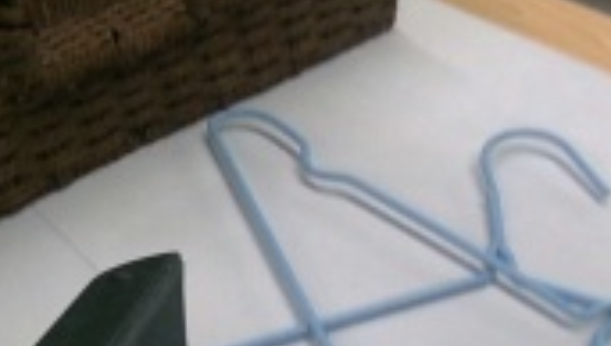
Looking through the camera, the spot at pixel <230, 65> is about 428 millimetres away.
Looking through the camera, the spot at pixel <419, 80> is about 454 millimetres away.
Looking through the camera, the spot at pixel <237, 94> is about 437 millimetres away.
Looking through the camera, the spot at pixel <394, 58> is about 473 millimetres away.
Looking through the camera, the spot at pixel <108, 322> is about 80 millimetres away.
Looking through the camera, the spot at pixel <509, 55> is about 470 millimetres away.
